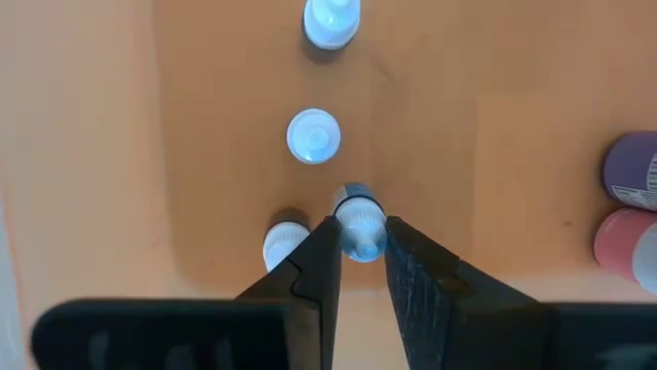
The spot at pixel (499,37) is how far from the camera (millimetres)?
146 mm
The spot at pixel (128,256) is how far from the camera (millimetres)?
142 mm
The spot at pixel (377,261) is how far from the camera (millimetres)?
155 mm
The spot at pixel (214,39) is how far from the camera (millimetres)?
134 mm
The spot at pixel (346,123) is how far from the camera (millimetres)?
144 mm
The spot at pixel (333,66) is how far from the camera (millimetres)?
140 mm
